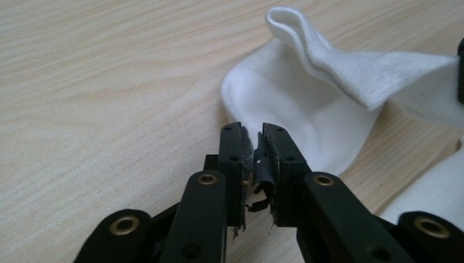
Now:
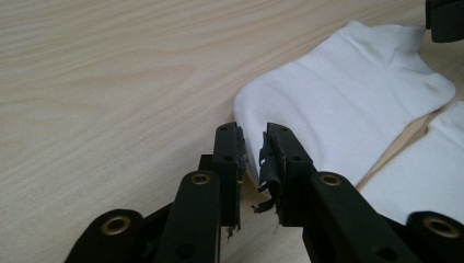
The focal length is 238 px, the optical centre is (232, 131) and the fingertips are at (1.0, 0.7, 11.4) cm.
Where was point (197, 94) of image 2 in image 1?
[198, 108]
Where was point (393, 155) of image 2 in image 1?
[419, 172]
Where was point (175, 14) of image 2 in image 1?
[177, 21]
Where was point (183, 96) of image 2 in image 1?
[183, 111]
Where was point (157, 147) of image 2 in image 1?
[153, 168]
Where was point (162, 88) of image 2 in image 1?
[161, 102]
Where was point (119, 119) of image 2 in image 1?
[115, 138]
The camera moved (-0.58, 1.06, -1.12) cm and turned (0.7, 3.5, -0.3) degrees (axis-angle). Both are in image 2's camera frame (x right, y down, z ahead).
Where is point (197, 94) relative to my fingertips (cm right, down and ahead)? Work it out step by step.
Same point in image 1: (198, 108)
Lens distortion: small
Without the rotation = (198, 108) rotated by (-0.7, -3.5, 0.3) degrees = (183, 110)
Disparity in y = 110 - 94 = 16 px
Pixels from centre = 110 - 131 = -21 px
Depth = (focal length * move down - pixels from centre * move ahead) / disparity = (238 * 1.06 - (-21) * (-1.12)) / 16 = (252.28 - 23.52) / 16 = 228.76 / 16 = 14.3 cm
Right of the camera = (x - centre x) * depth / focal length = (197 - 232) * 14.3 / 238 = -2.1 cm
Down from the camera = (y - centre y) * depth / focal length = (94 - 131) * 14.3 / 238 = -2.2 cm
From the fingertips = (right, down, depth) - fingertips = (-2.1, -2.2, 14.3) - (1.0, 0.7, 11.4) = (-3.1, -2.9, 2.9) cm
Between the fingers? no
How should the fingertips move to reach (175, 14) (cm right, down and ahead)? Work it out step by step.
Same point in image 1: (177, 21)
Lens distortion: small
Without the rotation = (177, 21) rotated by (-0.7, -3.5, 0.3) degrees = (162, 22)
Disparity in x = 162 - 175 = -13 px
Pixels from centre = 162 - 232 = -70 px
Depth = (focal length * move right - pixels from centre * move ahead) / disparity = (238 * (-0.58) - (-70) * (-1.12)) / (-13) = (-138.04 - 78.4) / (-13) = -216.44 / (-13) = 16.6 cm
Right of the camera = (x - centre x) * depth / focal length = (175 - 232) * 16.6 / 238 = -4.0 cm
Down from the camera = (y - centre y) * depth / focal length = (14 - 131) * 16.6 / 238 = -8.2 cm
From the fingertips = (right, down, depth) - fingertips = (-4.0, -8.2, 16.6) - (1.0, 0.7, 11.4) = (-5.0, -8.9, 5.2) cm
Between the fingers? no
